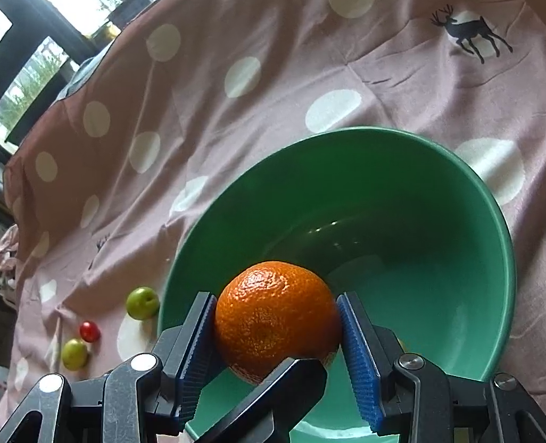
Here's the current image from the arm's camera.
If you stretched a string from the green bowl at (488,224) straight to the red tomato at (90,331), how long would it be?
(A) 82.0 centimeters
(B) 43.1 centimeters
(B) 43.1 centimeters
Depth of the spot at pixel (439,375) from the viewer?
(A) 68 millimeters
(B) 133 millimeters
(A) 68 millimeters
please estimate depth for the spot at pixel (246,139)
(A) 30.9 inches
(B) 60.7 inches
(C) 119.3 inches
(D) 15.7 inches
(D) 15.7 inches
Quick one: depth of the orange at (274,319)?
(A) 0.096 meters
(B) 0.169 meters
(A) 0.096 meters
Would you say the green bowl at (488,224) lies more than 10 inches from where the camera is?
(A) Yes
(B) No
(B) No
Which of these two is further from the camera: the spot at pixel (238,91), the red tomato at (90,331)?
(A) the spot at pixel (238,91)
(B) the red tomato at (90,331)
(A) the spot at pixel (238,91)
